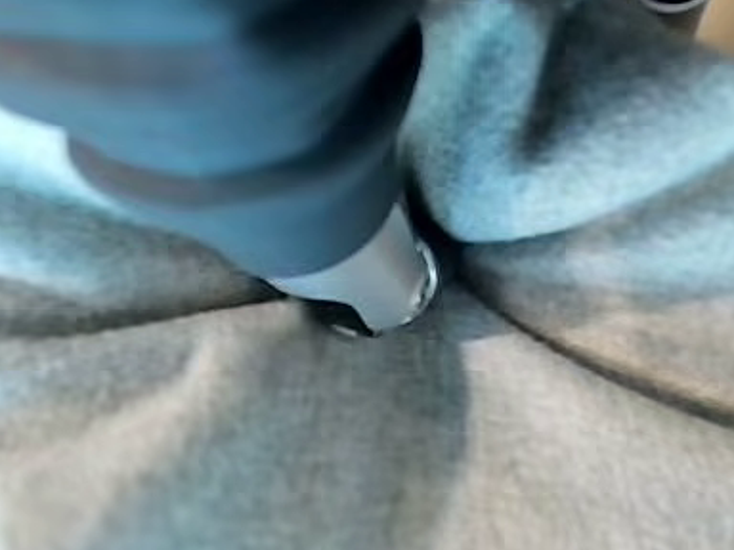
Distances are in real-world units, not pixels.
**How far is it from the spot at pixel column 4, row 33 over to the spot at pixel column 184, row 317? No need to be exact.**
5cm.

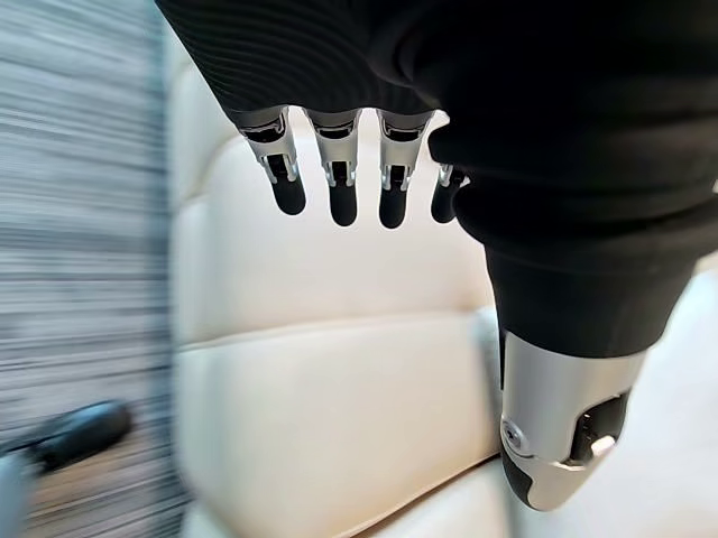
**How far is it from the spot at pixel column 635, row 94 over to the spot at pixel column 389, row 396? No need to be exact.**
35cm.

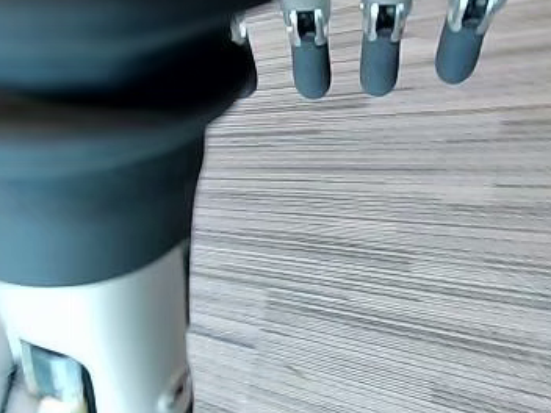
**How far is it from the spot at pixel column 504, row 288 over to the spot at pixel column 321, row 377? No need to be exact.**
28cm.

